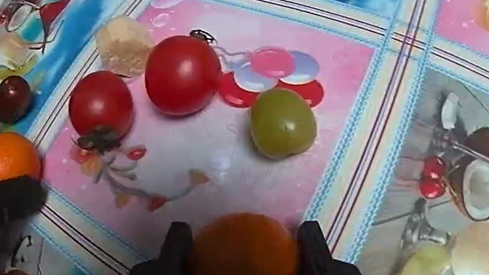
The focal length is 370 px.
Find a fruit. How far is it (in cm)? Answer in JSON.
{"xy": [244, 261], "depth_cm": 9.8}
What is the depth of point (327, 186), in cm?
12.9
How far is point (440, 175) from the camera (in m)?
0.12
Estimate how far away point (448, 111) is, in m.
0.13
